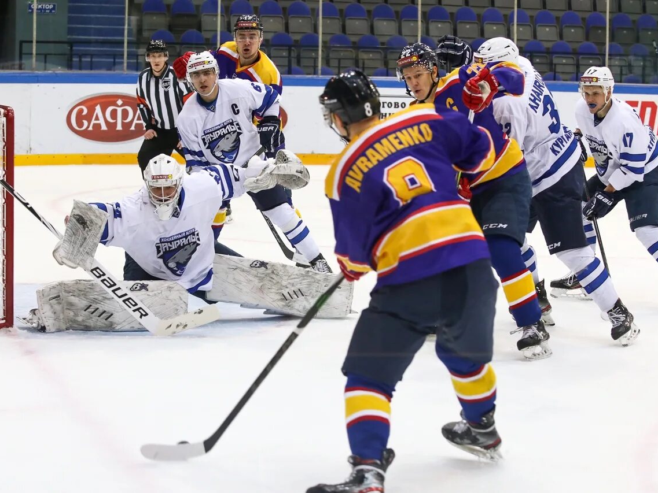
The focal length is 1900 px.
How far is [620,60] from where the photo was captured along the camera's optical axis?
18.6 metres

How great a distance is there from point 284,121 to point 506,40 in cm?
1012

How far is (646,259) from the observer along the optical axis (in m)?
10.7

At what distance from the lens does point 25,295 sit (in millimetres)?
8526

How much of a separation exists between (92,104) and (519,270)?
35.2 ft

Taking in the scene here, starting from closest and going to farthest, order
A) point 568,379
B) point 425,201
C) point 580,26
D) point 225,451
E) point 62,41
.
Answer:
point 425,201, point 225,451, point 568,379, point 62,41, point 580,26

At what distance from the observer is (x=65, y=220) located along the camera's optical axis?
6.90 m

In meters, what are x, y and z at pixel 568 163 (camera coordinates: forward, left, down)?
(7.16, -0.90, -0.31)

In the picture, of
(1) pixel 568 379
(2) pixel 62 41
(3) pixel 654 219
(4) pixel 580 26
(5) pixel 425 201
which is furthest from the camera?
(4) pixel 580 26

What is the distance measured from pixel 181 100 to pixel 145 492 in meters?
8.05

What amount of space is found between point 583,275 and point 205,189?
58.9 inches

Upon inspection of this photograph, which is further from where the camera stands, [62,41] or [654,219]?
[62,41]

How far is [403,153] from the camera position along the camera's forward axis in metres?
4.15

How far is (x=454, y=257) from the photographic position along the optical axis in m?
4.17

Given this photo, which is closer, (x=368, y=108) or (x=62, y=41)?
(x=368, y=108)

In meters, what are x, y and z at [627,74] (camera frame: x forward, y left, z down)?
(18.47, -2.90, -1.67)

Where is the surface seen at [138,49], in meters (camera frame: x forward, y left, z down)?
(17.15, 1.72, -1.78)

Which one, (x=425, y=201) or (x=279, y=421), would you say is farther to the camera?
(x=279, y=421)

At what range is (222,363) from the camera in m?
6.65

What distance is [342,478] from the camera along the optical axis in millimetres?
4754

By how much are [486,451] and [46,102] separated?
1197 cm

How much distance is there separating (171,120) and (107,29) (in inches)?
194

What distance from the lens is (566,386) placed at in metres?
6.30
